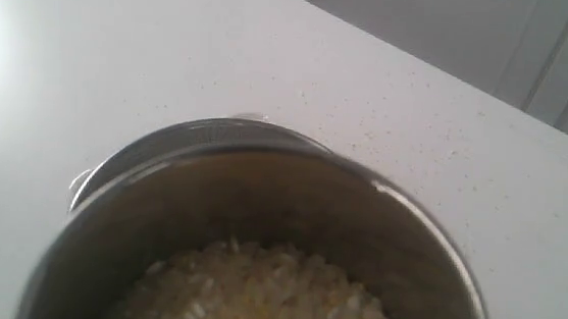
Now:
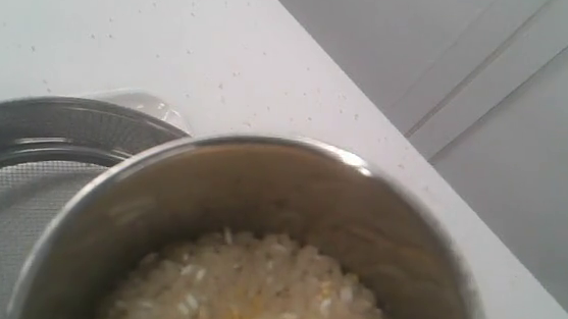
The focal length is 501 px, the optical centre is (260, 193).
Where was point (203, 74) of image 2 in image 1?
[295, 85]
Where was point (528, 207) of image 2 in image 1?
out of view
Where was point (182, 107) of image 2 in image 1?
[283, 112]
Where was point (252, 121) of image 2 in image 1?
[342, 109]
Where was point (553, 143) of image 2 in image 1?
out of view
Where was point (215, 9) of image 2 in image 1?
[296, 35]
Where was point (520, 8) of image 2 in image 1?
out of view
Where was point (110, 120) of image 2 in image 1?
[229, 127]
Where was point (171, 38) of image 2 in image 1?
[266, 66]
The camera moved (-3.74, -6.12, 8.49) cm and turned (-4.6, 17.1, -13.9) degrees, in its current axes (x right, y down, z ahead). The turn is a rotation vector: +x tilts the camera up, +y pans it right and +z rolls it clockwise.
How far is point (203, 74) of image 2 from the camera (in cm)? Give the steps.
Match in image 1: (295, 85)
Lens distortion: small
Without the rotation = (295, 85) rotated by (4.6, -17.1, 13.9) degrees = (175, 34)
Parallax in y = 34 - 74 = -40 px
Pixels from centre = 34 - 193 = -159 px
Depth = (focal length * move down - pixels from centre * move ahead) / parallax = (501 * (-6.12) - (-159) * 8.49) / (-40) = (-3066.12 - (-1349.91)) / (-40) = -1716.21 / (-40) = 42.9 cm
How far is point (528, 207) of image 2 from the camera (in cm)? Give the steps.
Match in image 1: out of view, so can't triangulate
Estimated depth: about 96.0 cm
